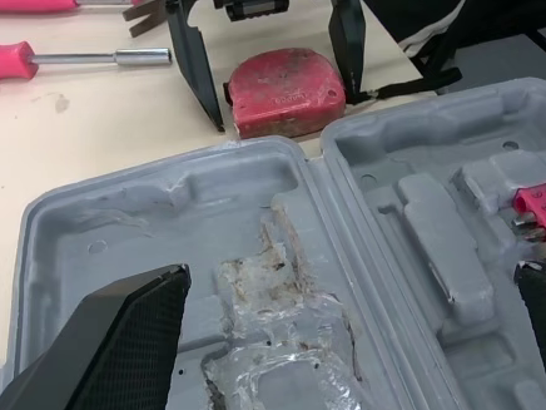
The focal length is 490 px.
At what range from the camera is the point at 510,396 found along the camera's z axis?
145 millimetres

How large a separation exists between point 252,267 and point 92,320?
0.122 metres

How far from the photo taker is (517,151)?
0.203 m

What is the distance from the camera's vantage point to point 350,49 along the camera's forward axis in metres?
0.265

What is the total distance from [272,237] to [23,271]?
95mm

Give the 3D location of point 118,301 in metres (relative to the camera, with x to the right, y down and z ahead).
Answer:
(-0.023, 0.015, 0.076)

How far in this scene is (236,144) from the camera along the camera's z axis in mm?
221

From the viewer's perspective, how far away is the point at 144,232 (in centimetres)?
21.5

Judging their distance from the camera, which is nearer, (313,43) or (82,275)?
(82,275)

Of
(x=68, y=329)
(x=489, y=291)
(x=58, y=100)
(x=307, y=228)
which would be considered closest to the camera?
(x=68, y=329)

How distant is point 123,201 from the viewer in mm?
222

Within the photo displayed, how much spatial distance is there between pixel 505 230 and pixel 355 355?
0.080 m

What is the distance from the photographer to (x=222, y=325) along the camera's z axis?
174 mm

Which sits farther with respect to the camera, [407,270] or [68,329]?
[407,270]

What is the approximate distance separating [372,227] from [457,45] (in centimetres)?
82.4

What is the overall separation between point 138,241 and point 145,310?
0.137 m

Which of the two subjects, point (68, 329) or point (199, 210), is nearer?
point (68, 329)

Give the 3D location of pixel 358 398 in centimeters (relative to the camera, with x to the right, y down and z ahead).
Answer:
(2.7, 6.2, 15.2)

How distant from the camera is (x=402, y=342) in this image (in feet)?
0.510

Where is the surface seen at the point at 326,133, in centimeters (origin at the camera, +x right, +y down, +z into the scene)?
(2.4, -3.2, 22.1)

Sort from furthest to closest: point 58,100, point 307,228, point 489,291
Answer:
point 58,100
point 307,228
point 489,291

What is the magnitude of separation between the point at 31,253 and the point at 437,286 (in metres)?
0.156

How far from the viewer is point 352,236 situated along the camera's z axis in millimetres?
188
